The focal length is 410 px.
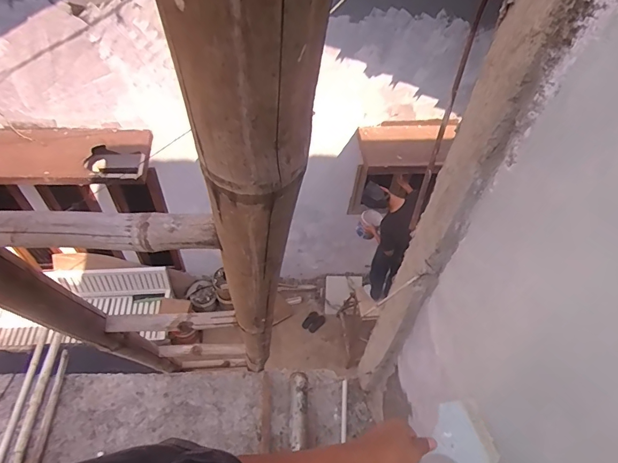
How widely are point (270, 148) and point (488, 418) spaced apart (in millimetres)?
631

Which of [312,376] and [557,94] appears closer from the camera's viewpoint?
[557,94]

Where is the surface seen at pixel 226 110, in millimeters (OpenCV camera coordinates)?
(-36, -52, 174)

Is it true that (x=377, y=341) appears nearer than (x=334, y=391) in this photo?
Yes

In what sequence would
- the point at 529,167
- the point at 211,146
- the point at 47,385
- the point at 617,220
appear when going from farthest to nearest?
the point at 47,385 → the point at 529,167 → the point at 617,220 → the point at 211,146

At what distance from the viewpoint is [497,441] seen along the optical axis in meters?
0.634

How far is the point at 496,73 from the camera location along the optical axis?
1.893 ft

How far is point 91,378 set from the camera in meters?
1.529

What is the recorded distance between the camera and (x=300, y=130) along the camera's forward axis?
0.692ft

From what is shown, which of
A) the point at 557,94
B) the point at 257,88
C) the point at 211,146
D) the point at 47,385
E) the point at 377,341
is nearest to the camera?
the point at 257,88

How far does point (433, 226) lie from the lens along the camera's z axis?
2.669 ft

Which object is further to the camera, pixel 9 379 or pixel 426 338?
pixel 9 379

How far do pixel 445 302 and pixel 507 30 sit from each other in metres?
0.502

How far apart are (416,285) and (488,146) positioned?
0.387 metres

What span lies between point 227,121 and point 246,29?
5.3 centimetres

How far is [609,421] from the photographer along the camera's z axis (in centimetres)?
44.5

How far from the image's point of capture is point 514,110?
0.557 metres

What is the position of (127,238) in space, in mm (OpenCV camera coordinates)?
(-169, 6, 372)

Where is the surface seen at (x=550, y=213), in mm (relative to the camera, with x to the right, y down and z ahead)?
(302, -23, 528)

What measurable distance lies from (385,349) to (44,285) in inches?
36.03

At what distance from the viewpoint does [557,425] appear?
1.695 feet

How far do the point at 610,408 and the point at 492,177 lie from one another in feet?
1.102

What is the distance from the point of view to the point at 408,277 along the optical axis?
944 millimetres
